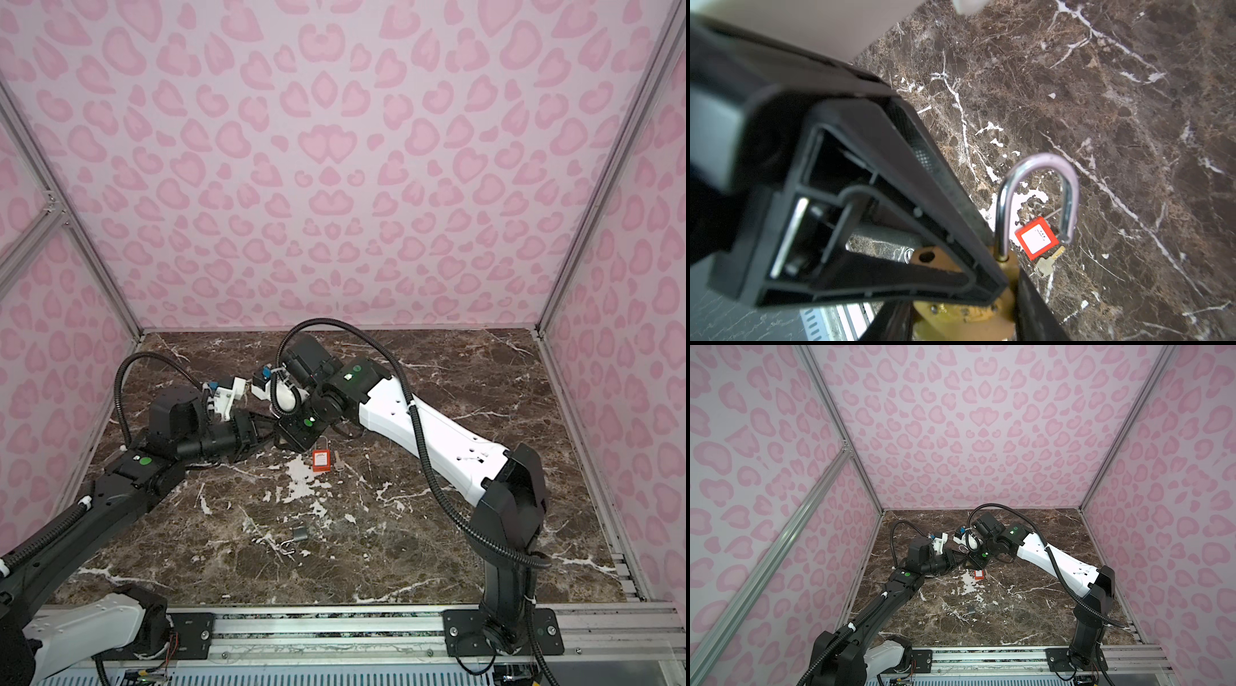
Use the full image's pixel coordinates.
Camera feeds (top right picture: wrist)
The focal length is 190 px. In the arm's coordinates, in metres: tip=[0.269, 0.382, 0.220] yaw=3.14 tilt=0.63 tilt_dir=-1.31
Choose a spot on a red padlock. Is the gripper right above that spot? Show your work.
Red padlock: at (1036, 237)
Going straight down, the gripper lands at: (959, 280)
Offset right in the image ≈ 0.070 m
Offset up in the image ≈ -0.012 m, ignoring height (the point only appears above the landing spot because of the viewpoint)
Image right, in the arm's axes = (cos(yaw), sin(yaw)) = (cos(3.14), sin(3.14)) = (-1.000, 0.002)
Image up, in the arm's axes = (-sin(yaw), cos(yaw)) = (-0.002, -1.000)
Move = offset right × image right + offset up × image up = 0.070 × (-1.000, 0.002) + (-0.012) × (-0.002, -1.000) = (-0.070, 0.012) m
Target = tip + move = (0.269, 0.382) + (-0.070, 0.012) = (0.199, 0.394) m
Length of the move = √((-0.070)² + 0.012²) = 0.071 m
Lined up (within 0.02 m)? 0.071 ≥ 0.02, so no
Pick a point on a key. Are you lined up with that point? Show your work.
Key: at (1049, 262)
Going straight down, the gripper lands at: (959, 280)
Offset right in the image ≈ 0.090 m
Offset up in the image ≈ -0.046 m, ignoring height (the point only appears above the landing spot because of the viewpoint)
Image right, in the arm's axes = (cos(yaw), sin(yaw)) = (cos(3.14), sin(3.14)) = (-1.000, 0.002)
Image up, in the arm's axes = (-sin(yaw), cos(yaw)) = (-0.002, -1.000)
Move = offset right × image right + offset up × image up = 0.090 × (-1.000, 0.002) + (-0.046) × (-0.002, -1.000) = (-0.090, 0.046) m
Target = tip + move = (0.269, 0.382) + (-0.090, 0.046) = (0.179, 0.428) m
Length of the move = √((-0.090)² + 0.046²) = 0.101 m
Lined up (within 0.02 m)? 0.101 ≥ 0.02, so no
